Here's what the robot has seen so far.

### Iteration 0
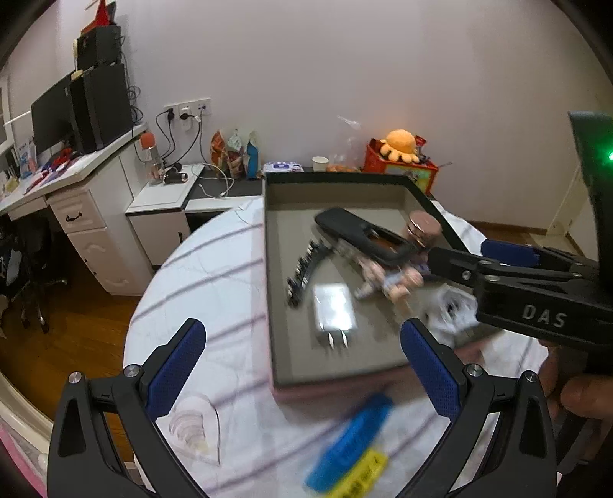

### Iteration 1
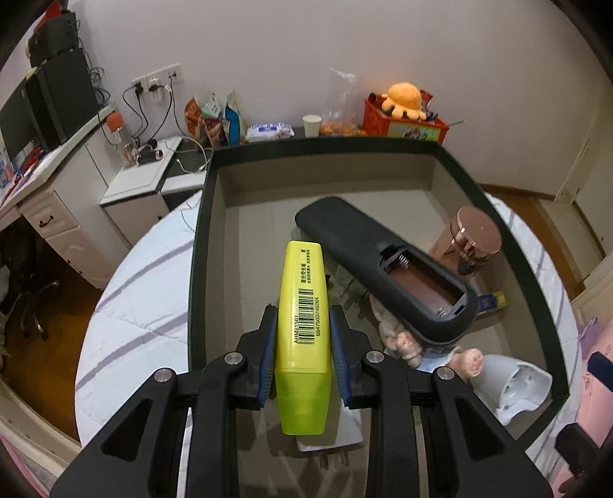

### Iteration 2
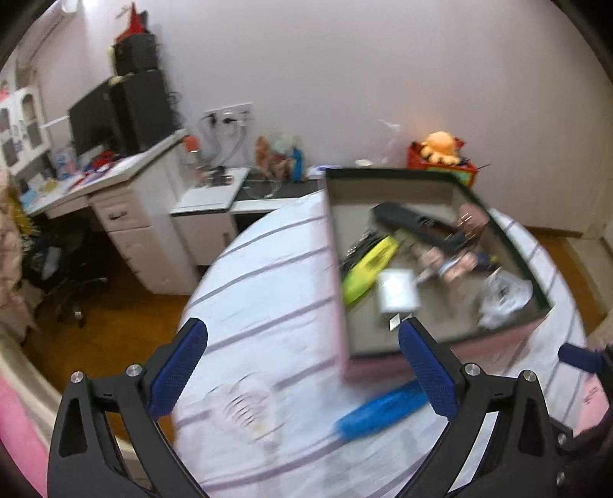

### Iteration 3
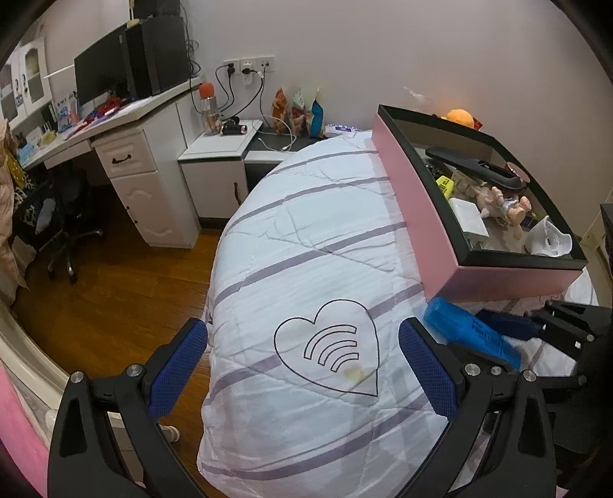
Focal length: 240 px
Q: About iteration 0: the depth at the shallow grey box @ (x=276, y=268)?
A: I'd say 10.7 inches.
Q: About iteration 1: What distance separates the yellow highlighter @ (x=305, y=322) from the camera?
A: It's roughly 4.1 inches from the lens.
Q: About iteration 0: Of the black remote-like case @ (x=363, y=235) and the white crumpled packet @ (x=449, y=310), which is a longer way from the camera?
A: Farther: the black remote-like case
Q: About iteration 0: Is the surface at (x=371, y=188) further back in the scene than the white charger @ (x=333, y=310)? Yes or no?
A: yes
